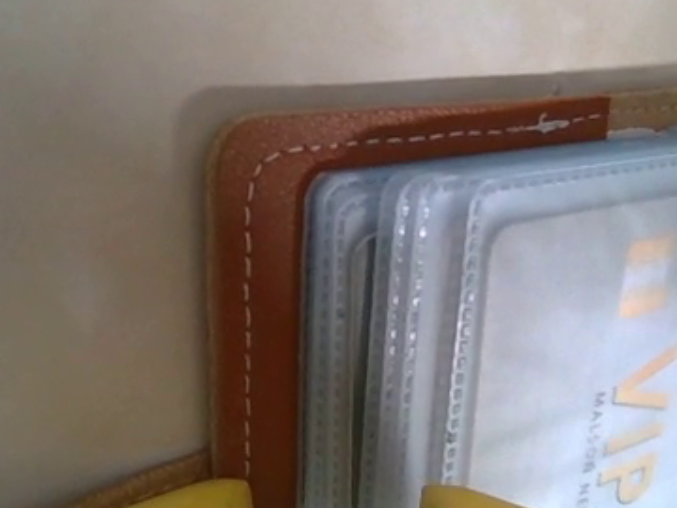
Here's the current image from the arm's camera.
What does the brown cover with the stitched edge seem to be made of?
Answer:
It seems to be made of leather or imitation leather.
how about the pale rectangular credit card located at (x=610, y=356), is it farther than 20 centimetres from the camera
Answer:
No
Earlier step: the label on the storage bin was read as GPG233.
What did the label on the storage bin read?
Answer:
GPG233
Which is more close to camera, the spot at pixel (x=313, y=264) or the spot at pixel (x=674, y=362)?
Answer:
spot at pixel (x=313, y=264)
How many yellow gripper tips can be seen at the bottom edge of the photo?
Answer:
Two
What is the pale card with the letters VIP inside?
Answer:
A clear plastic sleeve
